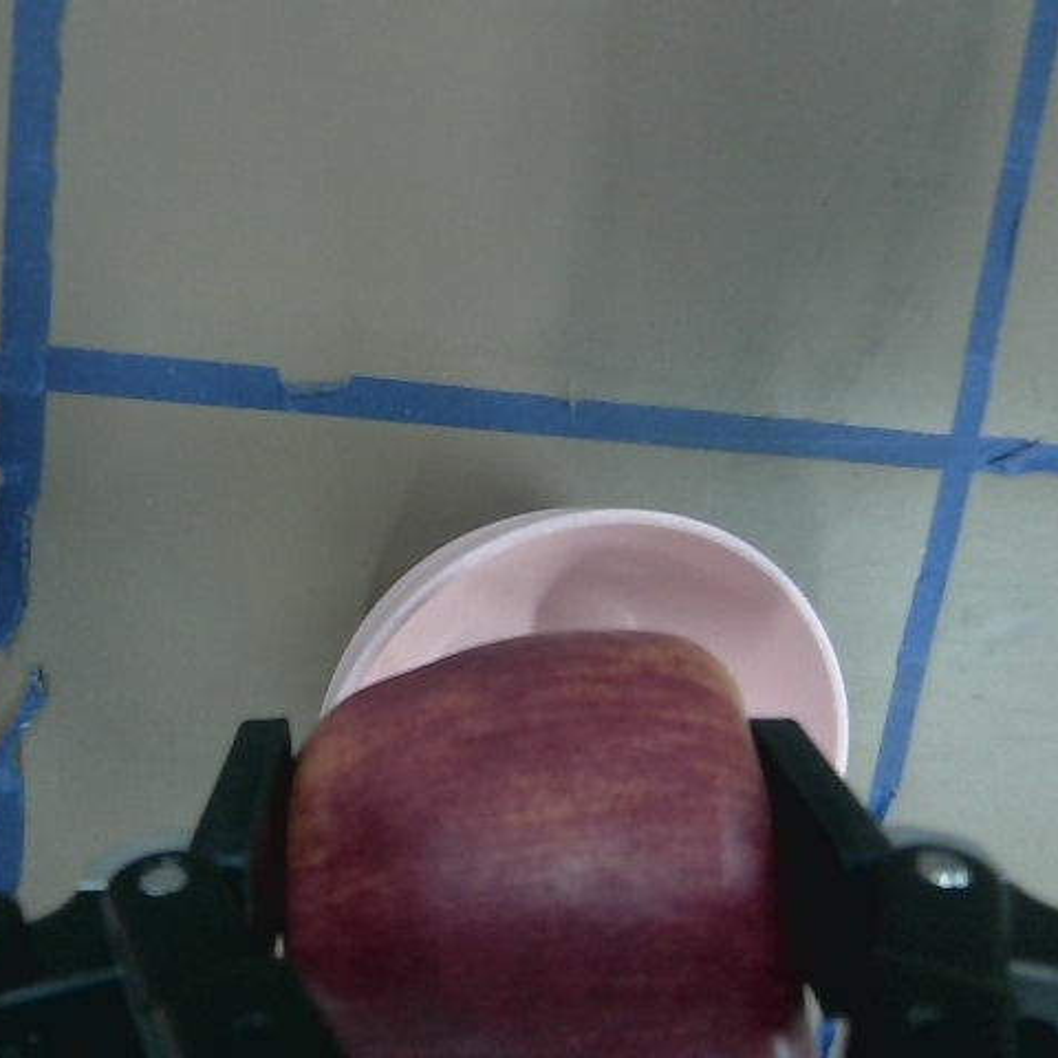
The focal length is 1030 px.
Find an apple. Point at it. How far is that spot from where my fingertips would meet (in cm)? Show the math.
Where the fingertips would meet: pixel (517, 775), depth ≈ 15.9 cm
Apple: pixel (536, 869), depth ≈ 12.6 cm
Ahead = object depth − fingertip depth = 12.6 − 15.9 = -3.3 cm
Right of the fingertips ≈ 0.0 cm
Down from the fingertips ≈ 0.3 cm
Straight-line distance = √(ahead² + right² + down²) = √((-3.3)² + 0.0² + 0.3²) = 3.3 cm
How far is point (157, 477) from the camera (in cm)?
23.0
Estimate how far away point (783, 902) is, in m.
0.13
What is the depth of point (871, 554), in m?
0.28
